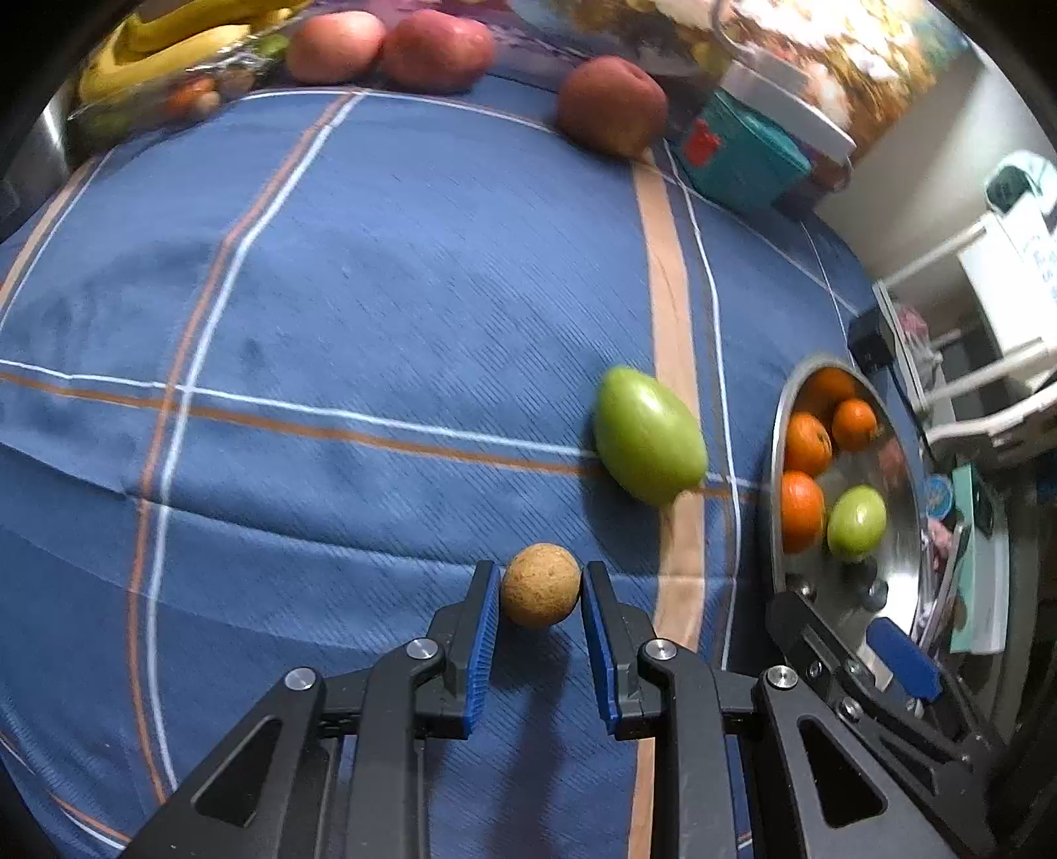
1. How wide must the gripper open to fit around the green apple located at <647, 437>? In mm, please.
Probably around 50 mm.
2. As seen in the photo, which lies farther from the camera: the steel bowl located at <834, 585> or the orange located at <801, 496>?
The steel bowl.
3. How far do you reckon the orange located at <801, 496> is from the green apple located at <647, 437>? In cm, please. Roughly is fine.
Estimated: 9 cm.
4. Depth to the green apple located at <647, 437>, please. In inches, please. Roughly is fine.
Estimated at 5 in.
